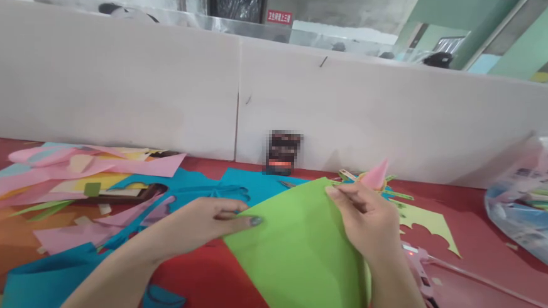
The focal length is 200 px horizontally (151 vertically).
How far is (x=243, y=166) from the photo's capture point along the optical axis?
2.002ft

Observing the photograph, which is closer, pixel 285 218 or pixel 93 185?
pixel 285 218

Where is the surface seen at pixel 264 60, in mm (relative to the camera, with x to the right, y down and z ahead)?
(-18, -246, 388)

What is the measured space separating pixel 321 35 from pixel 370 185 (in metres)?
2.77

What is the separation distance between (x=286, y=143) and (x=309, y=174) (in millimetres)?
189

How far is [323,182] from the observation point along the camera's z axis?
0.765 ft

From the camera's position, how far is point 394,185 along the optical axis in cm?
61.9

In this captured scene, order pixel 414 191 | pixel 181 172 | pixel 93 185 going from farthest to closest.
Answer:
1. pixel 414 191
2. pixel 181 172
3. pixel 93 185

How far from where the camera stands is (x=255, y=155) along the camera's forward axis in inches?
22.89

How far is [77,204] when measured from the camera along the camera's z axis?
1.361ft

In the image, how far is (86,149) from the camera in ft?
1.75

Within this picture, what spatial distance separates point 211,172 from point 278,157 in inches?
7.73

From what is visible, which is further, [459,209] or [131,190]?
[459,209]

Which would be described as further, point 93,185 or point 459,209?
point 459,209

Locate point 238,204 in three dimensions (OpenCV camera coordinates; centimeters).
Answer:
(-4.2, 8.0, 23.5)

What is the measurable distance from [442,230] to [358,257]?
403 mm

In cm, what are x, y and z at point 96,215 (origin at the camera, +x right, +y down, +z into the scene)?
(-34.8, 15.9, 39.5)

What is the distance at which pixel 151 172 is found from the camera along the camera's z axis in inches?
18.74

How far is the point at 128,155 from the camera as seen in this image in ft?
1.75

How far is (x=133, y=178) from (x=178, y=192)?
0.11 m

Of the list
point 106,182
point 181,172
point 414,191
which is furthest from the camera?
point 414,191

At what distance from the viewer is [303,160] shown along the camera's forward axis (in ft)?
1.93

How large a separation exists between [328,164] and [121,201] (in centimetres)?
52.8
